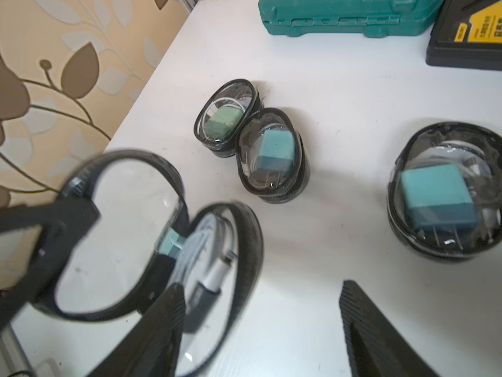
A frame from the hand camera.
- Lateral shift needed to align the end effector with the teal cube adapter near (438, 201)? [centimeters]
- For the teal cube adapter near (438, 201): 13.4 cm to the right.
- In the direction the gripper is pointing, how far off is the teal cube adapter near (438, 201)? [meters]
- That'd be 0.083 m.
